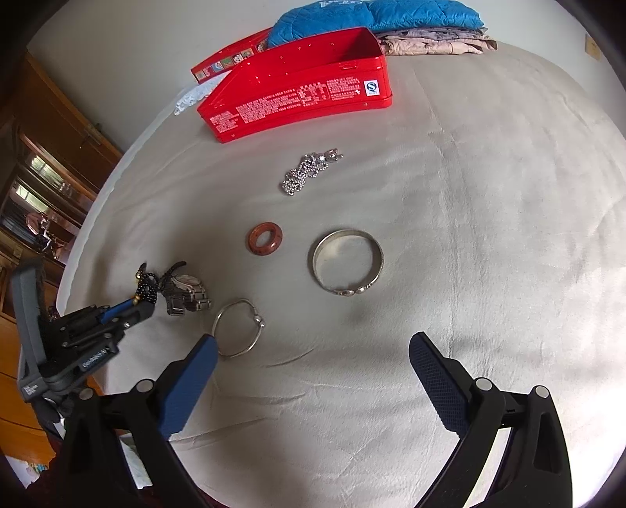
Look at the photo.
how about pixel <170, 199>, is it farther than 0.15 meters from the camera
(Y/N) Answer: Y.
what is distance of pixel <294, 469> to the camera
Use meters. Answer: 0.116 meters.
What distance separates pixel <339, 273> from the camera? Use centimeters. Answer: 16.4 centimeters.
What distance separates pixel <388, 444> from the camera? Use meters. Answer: 0.110 meters.
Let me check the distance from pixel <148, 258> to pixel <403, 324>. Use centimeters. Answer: 28.4 centimeters.
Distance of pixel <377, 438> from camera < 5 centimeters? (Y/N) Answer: N.
